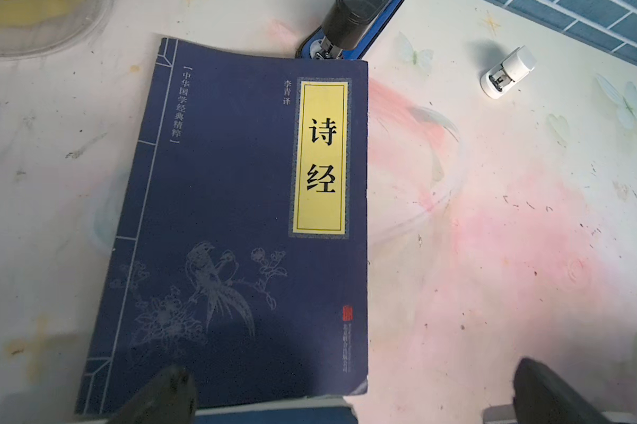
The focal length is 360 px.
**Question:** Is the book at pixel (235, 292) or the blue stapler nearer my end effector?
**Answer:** The book.

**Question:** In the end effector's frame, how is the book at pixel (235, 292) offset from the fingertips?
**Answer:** Left by 6.0 cm; down by 4.8 cm; forward by 7.3 cm.

